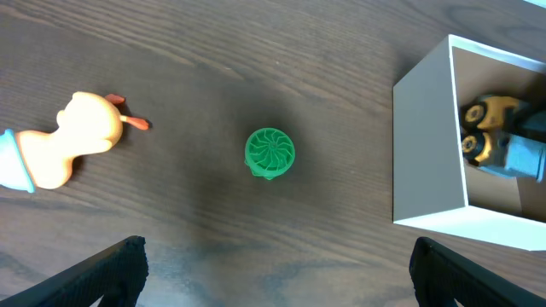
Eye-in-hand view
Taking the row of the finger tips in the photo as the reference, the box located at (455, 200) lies above it.
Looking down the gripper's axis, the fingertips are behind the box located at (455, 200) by 12.4 cm.
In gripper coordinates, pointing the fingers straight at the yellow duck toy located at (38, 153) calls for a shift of 19.4 cm to the left and 2.7 cm down.
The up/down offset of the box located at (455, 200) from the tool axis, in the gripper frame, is 6.8 cm down.
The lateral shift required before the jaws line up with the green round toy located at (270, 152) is 0.5 cm to the left.
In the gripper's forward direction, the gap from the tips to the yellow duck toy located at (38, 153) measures 13.1 cm.
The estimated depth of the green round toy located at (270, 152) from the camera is 28.1 cm.
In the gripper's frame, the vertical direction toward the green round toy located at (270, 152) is down.
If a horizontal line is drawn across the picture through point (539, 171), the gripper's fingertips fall below it.
